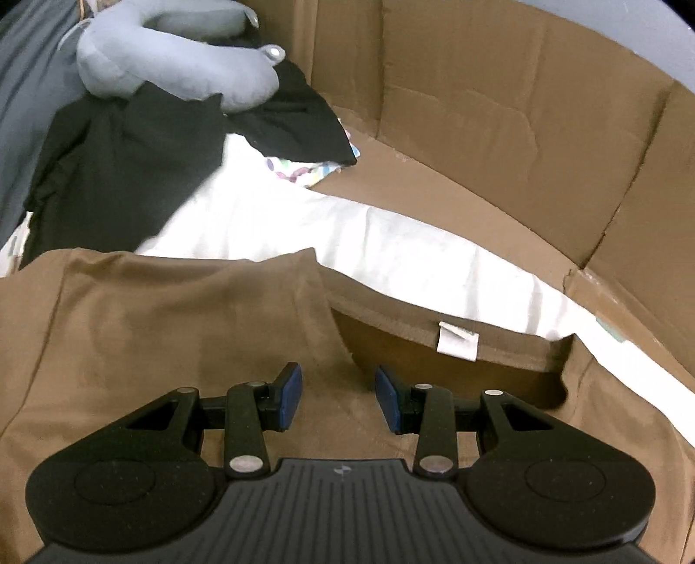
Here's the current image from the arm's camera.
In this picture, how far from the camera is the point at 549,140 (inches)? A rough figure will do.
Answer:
10 inches.
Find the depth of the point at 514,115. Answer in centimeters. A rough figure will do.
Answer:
26 centimeters or so.
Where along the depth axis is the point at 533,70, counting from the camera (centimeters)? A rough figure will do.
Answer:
It's about 22 centimeters away.
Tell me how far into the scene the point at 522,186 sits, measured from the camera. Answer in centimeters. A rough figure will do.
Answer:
It's roughly 32 centimeters from the lens.
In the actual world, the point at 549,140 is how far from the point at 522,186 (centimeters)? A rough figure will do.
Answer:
They're about 7 centimeters apart.
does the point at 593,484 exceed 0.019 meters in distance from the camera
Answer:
yes
